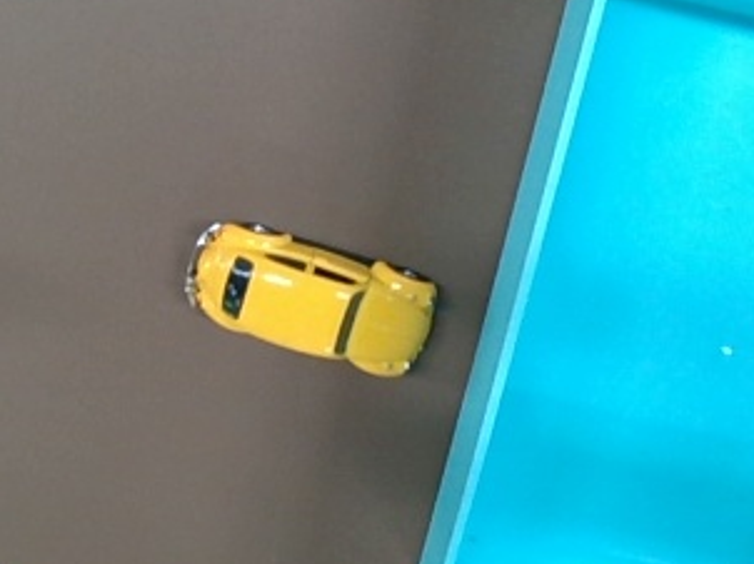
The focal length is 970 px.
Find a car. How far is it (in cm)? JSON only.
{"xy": [308, 303], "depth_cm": 40.7}
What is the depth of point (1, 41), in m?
0.42
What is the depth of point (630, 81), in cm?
41.9
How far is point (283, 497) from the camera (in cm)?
46.5
